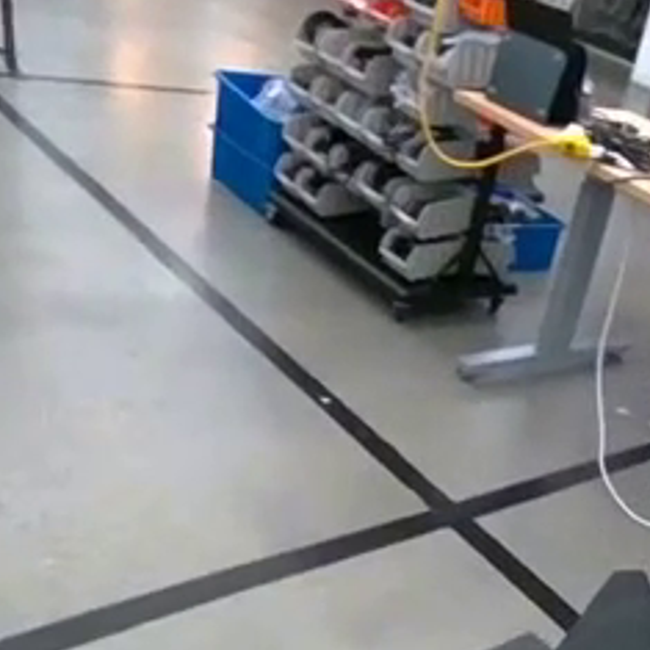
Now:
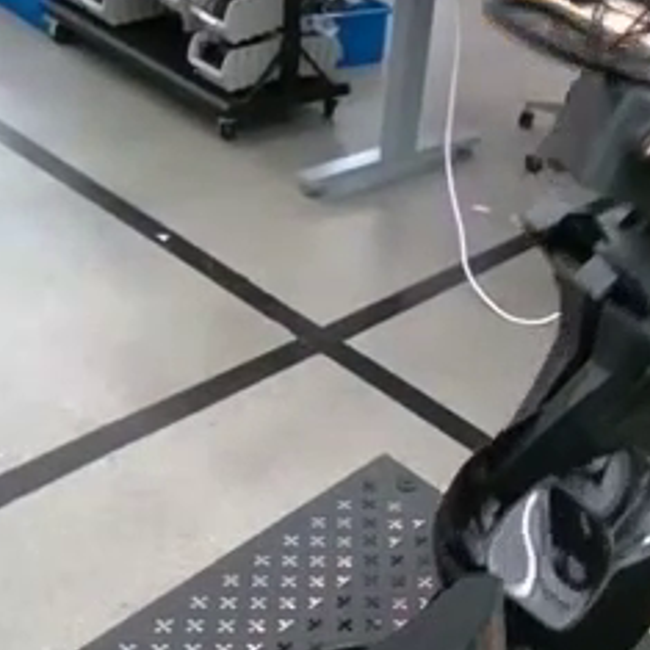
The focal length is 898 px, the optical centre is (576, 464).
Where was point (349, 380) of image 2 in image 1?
[473, 558]
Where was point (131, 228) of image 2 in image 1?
[299, 388]
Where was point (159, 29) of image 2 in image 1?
[360, 222]
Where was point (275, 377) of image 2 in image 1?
[402, 544]
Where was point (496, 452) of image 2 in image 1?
moved
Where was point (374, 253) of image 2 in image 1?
[516, 439]
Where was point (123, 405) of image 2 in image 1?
[258, 548]
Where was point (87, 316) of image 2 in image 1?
[243, 462]
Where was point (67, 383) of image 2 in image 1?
[212, 521]
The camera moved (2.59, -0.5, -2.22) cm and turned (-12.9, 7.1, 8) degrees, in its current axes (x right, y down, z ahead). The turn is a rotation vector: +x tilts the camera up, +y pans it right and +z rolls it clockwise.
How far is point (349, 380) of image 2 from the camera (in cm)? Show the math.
Same point in image 1: (473, 558)
Lens distortion: small
Corrected for the turn = (473, 558) rotated by (12.9, -7.1, -8) degrees = (358, 377)
Shift in x = 358 − 349 = 9 px, too small to triangulate
Depth by eye ≈ 202.7 cm
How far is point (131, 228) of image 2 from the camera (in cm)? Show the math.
Same point in image 1: (299, 388)
Lens distortion: small
Corrected for the turn = (299, 388) rotated by (12.9, -7.1, -8) degrees = (133, 220)
Shift in y = 220 − 228 = -8 px, too small to triangulate
Depth by eye ≈ 226.5 cm
